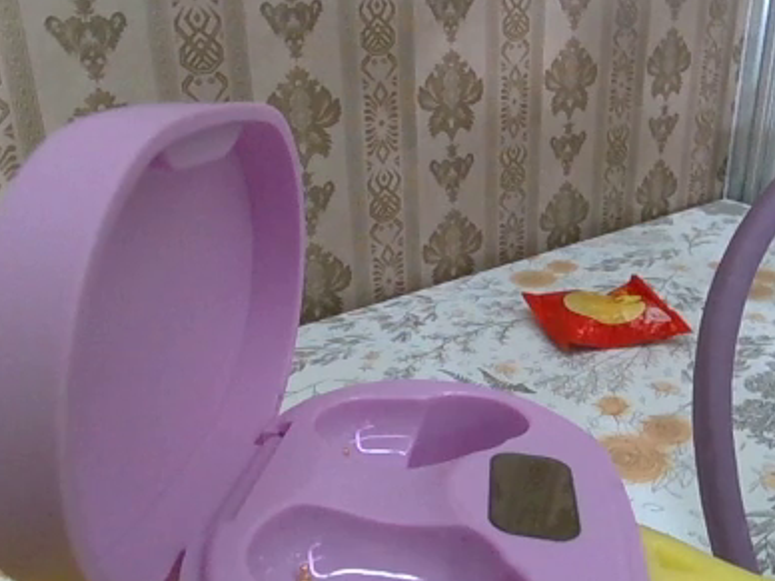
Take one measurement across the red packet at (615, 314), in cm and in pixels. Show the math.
True span ≈ 9.6 cm
Opposite edges: (542, 326), (667, 306)
Apparent span = √((667 - 542)² + (326 - 306)²) = 127 px
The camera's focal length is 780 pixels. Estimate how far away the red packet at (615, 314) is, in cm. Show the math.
Depth = focal length · true span / apparent span = 780 · 9.6 / 127 = 59.0 cm
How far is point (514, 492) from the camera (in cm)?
7.5
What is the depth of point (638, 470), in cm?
43.8
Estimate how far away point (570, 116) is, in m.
0.74
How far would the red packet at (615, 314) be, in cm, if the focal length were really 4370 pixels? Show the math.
Depth = focal length · true span / apparent span = 4370 · 9.6 / 127 = 330.3 cm
